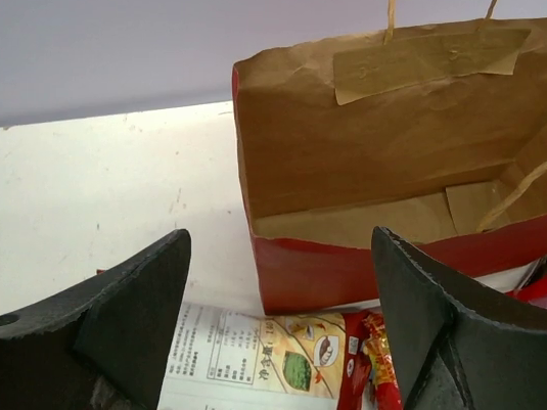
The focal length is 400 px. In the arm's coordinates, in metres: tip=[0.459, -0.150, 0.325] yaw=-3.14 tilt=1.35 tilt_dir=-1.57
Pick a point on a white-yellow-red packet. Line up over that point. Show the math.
White-yellow-red packet: at (252, 359)
Going straight down, the gripper lands at: (283, 325)
Gap right in the image ≈ -0.026 m
Gap up in the image ≈ -0.029 m
Image right, in the arm's axes = (cos(yaw), sin(yaw)) = (cos(-3.14), sin(-3.14)) = (-1.000, -0.002)
Image up, in the arm's axes = (-sin(yaw), cos(yaw)) = (0.002, -1.000)
Move = gap right · image right + gap up · image up = -0.026 · (-1.000, -0.002) + (-0.029) · (0.002, -1.000) = (0.026, 0.029) m
New position = tip + move = (0.459, -0.150) + (0.026, 0.029) = (0.485, -0.121) m
Distance to move = √(0.026² + 0.029²) = 0.039 m
Already lined up (within 0.02 m)? 0.039 ≥ 0.02, so no
